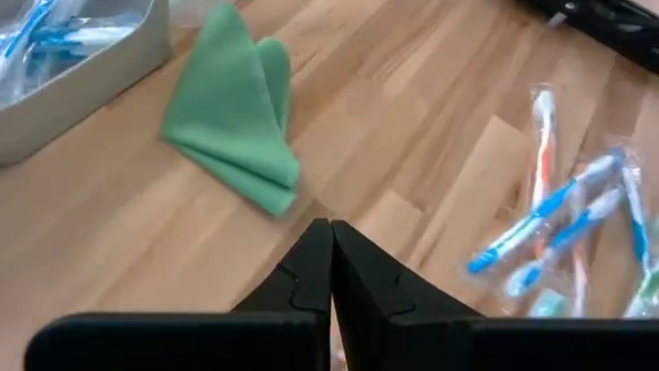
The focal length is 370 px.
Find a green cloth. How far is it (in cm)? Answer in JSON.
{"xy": [233, 128], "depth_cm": 30.9}
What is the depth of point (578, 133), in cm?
38.5
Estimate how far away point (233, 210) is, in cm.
28.9
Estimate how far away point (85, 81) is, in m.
0.272
